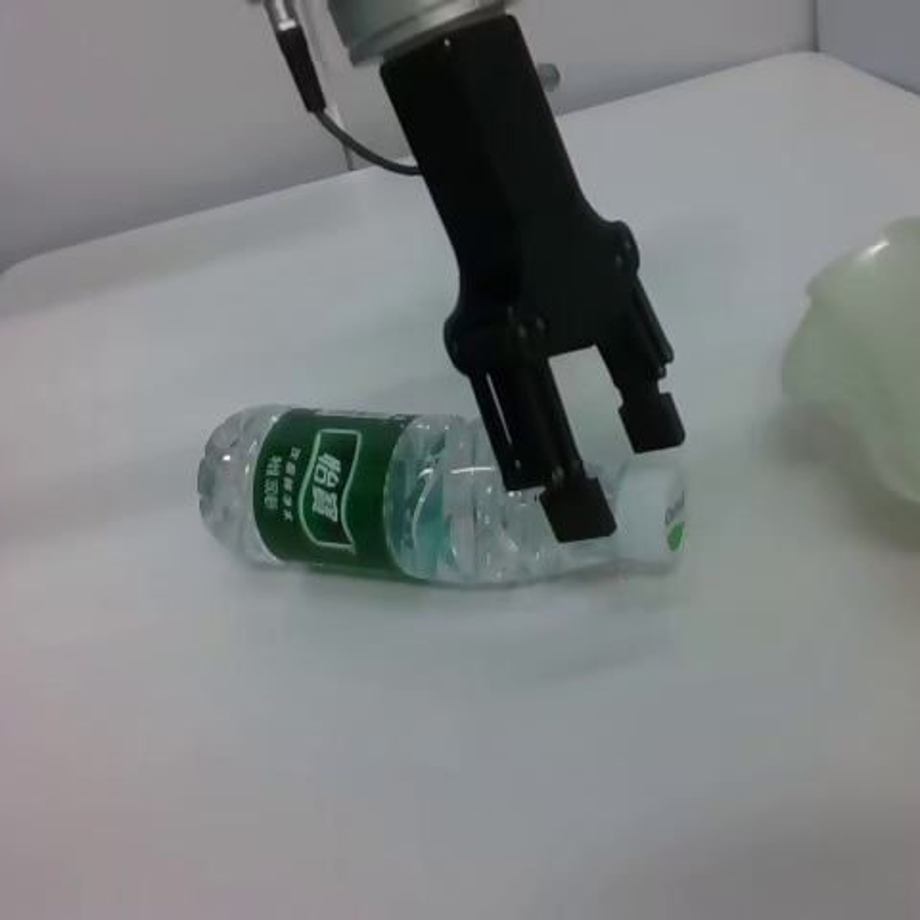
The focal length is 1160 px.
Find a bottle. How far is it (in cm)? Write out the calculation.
Position in the image: (432, 495)
Endpoints: (198, 478), (685, 520)
Size in the image = √((685 - 198)² + (520 - 478)²) = 489 px
True size ≈ 18.2 cm
Depth = focal length × true size / size in the image = 1160 × 18.2 / 489 = 43.2 cm
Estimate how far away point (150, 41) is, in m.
0.764
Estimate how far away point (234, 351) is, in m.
0.614
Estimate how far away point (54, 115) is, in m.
0.768
